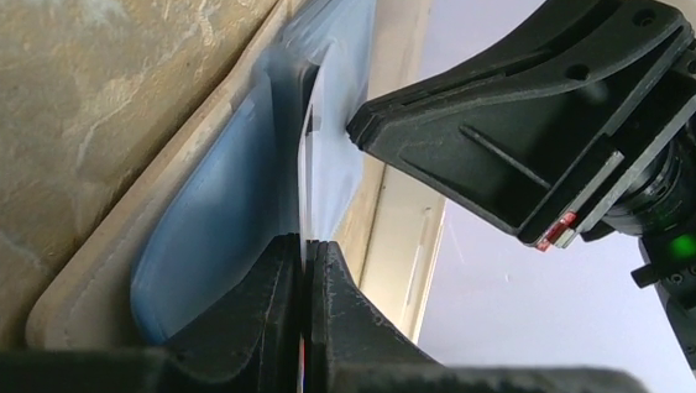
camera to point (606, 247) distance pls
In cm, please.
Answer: 68.7 cm
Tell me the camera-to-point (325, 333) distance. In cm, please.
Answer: 8.2 cm
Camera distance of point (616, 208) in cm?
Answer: 25.4 cm
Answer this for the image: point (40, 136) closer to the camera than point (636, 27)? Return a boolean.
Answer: True
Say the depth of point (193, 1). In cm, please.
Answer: 9.6 cm
